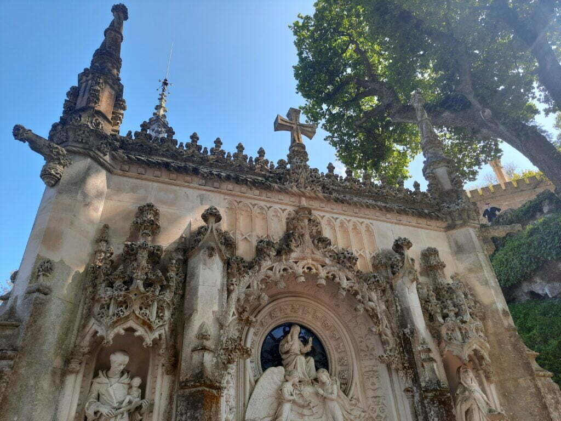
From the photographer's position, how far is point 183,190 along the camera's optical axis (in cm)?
808

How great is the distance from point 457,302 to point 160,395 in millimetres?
5685

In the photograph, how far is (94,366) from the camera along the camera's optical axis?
594 cm

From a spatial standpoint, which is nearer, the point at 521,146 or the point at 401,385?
the point at 401,385

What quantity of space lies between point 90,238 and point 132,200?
1.07 meters

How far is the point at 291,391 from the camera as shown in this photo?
693 centimetres

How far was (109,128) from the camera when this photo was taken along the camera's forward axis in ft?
26.8

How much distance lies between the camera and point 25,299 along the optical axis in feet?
18.7

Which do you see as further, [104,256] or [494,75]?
[494,75]

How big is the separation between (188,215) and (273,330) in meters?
2.64

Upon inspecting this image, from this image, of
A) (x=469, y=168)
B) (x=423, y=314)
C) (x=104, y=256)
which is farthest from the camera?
(x=469, y=168)

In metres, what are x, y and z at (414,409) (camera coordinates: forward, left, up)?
(7.22, -2.27, -3.37)

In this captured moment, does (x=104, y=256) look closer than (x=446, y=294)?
Yes

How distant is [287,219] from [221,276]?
2173mm

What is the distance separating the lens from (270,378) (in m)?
7.12

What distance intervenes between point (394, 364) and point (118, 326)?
4667mm

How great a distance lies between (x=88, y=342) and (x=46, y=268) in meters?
1.21

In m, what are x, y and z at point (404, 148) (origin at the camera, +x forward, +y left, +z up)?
(18.00, -5.23, 2.63)

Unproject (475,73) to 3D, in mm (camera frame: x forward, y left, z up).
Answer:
(14578, -6672, 4701)

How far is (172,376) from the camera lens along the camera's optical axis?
19.7 feet

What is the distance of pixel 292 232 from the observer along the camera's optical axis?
8.09 meters

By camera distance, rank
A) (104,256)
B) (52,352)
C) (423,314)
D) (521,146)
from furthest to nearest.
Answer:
(521,146)
(423,314)
(104,256)
(52,352)

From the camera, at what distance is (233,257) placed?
737 cm
